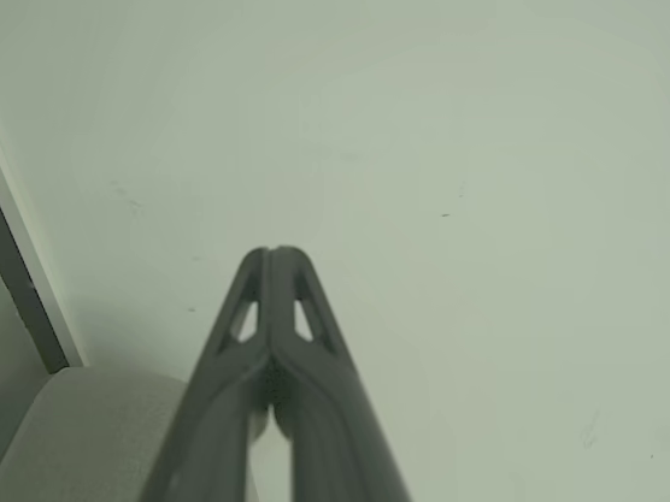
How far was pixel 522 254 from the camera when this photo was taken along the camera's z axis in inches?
28.47

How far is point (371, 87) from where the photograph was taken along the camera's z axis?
2.050 ft

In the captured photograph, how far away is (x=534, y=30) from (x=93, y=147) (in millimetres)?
485

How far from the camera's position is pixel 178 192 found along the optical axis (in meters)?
0.674

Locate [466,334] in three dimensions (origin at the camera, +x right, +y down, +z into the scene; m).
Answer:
(0.175, 0.110, 0.801)

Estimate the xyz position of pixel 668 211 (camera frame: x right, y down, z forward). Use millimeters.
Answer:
(369, -45, 683)

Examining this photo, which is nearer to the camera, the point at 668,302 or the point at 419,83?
the point at 419,83

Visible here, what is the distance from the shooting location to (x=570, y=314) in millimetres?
758

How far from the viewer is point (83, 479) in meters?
0.624

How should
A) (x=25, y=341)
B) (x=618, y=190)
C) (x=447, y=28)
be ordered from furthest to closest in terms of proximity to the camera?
(x=25, y=341) > (x=618, y=190) > (x=447, y=28)

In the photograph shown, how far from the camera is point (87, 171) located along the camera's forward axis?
25.55 inches

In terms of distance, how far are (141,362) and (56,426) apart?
0.529ft

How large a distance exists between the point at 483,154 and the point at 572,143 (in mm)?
91

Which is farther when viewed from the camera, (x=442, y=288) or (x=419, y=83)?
(x=442, y=288)

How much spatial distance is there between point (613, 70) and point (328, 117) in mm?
292

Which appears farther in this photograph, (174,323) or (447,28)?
(174,323)

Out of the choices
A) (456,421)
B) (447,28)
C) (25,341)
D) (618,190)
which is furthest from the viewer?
(456,421)

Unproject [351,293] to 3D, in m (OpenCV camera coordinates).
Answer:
(0.021, 0.055, 0.774)

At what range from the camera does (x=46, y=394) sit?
779 mm

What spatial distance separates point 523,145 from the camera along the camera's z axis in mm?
674

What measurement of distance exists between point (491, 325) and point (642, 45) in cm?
37.1

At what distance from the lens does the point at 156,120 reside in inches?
24.55

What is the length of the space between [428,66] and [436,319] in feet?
1.091
